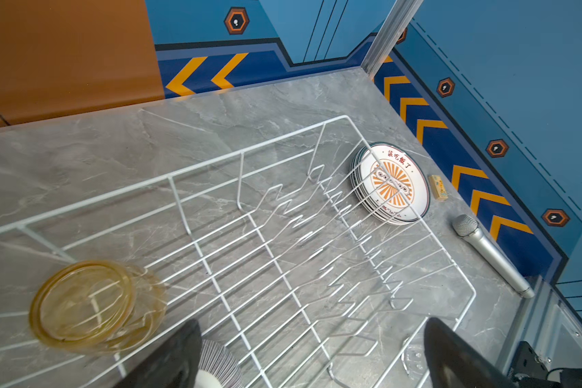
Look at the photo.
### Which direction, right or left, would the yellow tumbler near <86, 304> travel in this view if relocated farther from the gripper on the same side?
left

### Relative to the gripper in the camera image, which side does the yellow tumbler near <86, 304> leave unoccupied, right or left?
right

